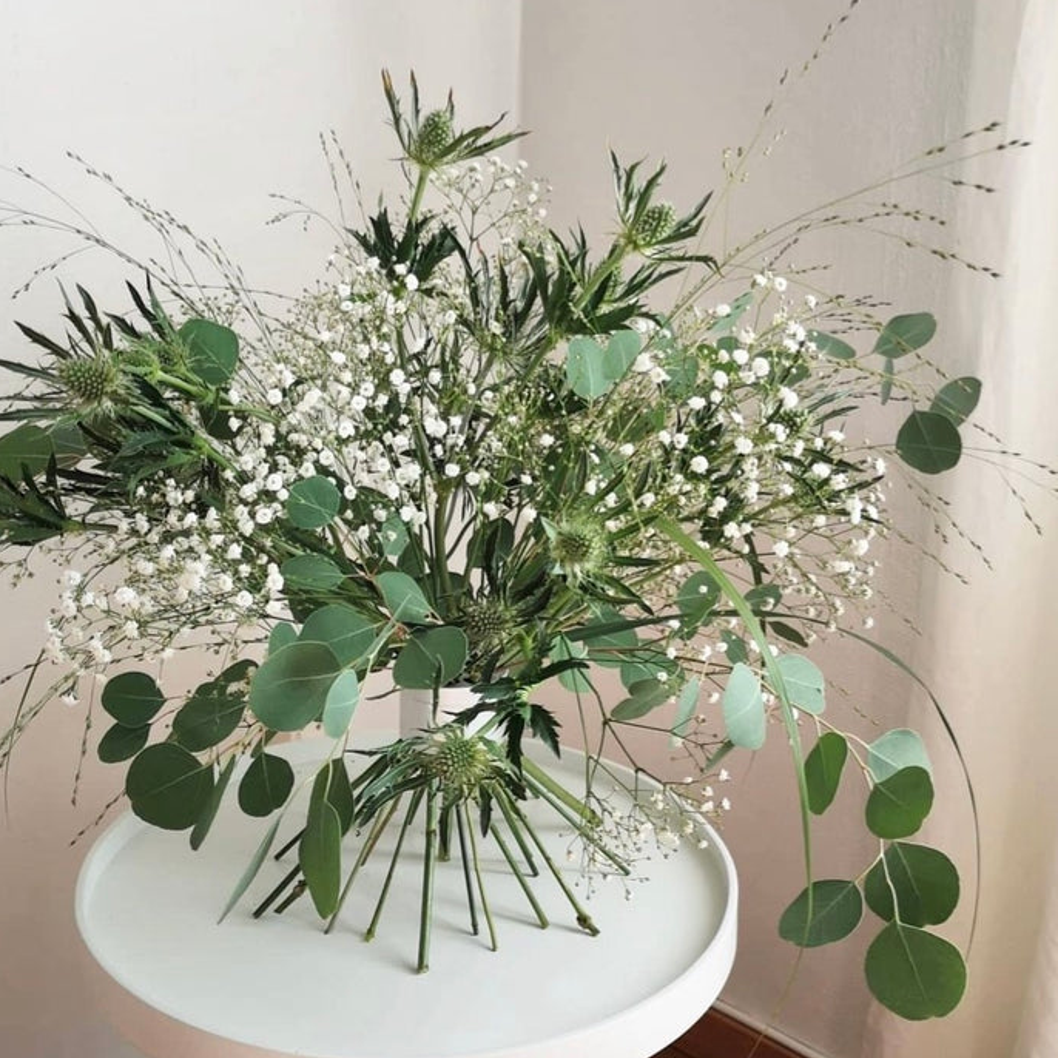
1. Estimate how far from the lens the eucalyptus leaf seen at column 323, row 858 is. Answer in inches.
roughly 40.9 in
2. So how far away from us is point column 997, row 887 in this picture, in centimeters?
roughly 142.2 cm
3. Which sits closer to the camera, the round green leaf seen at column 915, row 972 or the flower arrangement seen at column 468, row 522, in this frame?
the round green leaf
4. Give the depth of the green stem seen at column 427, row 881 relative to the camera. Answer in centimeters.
roughly 116.1 cm
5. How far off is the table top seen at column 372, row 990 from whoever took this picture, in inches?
roughly 44.4 in
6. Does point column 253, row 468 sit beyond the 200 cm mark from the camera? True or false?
false
